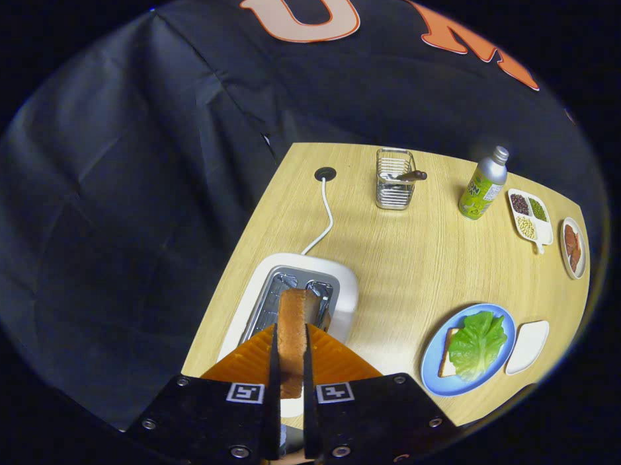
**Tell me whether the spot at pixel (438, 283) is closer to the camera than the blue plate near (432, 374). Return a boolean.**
False

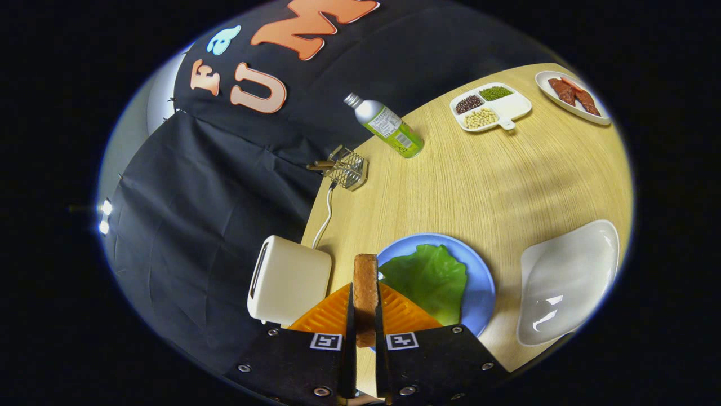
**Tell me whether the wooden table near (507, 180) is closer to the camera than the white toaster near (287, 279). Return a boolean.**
True

